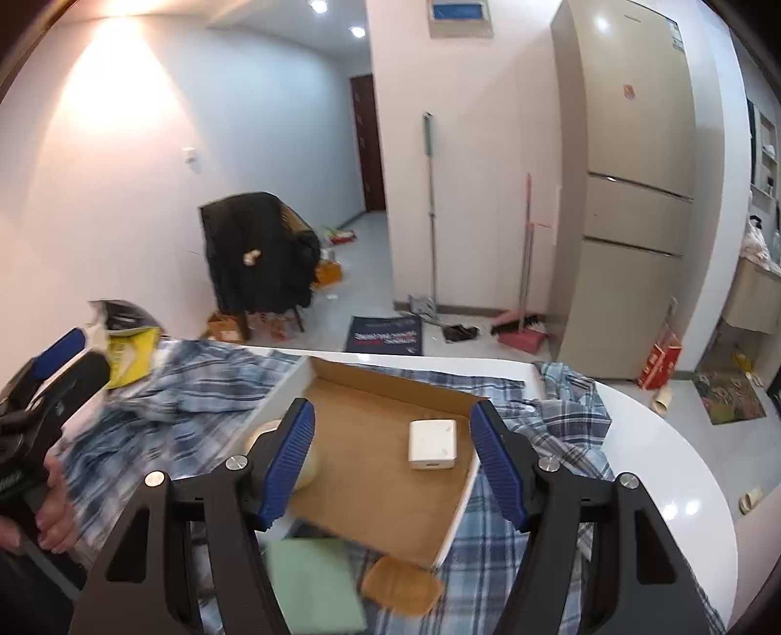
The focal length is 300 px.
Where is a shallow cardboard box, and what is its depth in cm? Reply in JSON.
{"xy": [361, 391], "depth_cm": 37.4}
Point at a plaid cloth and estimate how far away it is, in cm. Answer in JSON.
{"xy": [493, 561], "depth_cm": 19.0}
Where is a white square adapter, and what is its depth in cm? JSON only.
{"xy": [433, 443], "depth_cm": 28.3}
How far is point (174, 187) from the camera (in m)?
1.39
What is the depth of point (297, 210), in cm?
276.6
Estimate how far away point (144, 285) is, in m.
1.33
